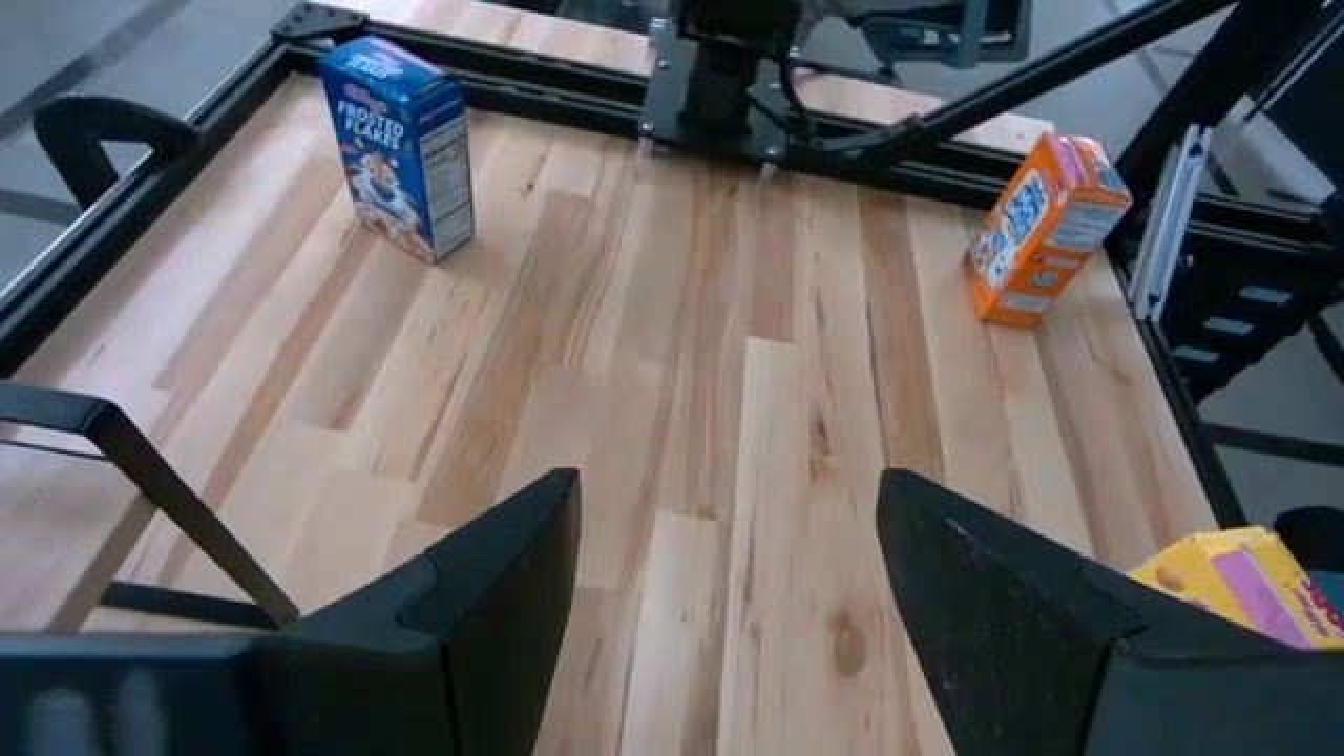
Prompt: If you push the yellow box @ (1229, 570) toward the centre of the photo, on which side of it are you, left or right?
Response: Right.

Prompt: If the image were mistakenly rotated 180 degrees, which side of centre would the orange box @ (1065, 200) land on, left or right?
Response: Left.

